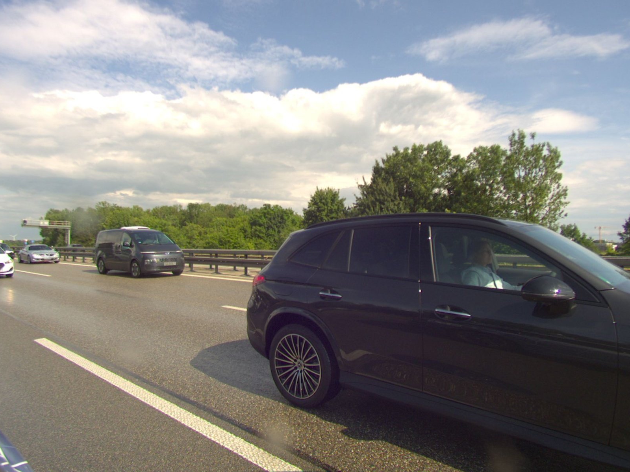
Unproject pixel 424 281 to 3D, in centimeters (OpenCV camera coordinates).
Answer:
(100, 41, 365)

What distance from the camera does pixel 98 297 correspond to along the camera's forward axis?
10137 mm

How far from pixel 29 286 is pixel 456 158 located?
3684 cm

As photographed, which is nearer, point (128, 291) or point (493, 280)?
point (493, 280)

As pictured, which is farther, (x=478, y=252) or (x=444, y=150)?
(x=444, y=150)

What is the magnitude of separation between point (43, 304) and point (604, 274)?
10514mm

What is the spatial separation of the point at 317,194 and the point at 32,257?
29.3 meters

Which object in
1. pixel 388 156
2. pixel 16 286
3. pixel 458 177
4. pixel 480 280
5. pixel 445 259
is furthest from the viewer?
pixel 388 156

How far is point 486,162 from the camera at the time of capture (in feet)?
115

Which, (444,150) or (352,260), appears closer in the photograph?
(352,260)

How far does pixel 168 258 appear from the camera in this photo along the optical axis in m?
15.8

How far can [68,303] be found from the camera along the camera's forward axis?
9199 mm

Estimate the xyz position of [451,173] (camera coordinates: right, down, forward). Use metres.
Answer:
(13.94, -6.27, 41.00)

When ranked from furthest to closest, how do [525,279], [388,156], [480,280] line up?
[388,156] > [480,280] > [525,279]

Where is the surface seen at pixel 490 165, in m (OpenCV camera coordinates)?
(16.86, -6.61, 38.48)

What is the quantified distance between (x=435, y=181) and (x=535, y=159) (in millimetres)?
8422

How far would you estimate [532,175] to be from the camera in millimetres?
32418

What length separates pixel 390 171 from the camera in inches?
1730

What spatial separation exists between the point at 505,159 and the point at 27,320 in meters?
38.0

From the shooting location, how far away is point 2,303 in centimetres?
931

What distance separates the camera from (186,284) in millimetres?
13096

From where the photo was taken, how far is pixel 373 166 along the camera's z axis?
4533 cm

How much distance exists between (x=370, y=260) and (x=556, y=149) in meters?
35.3
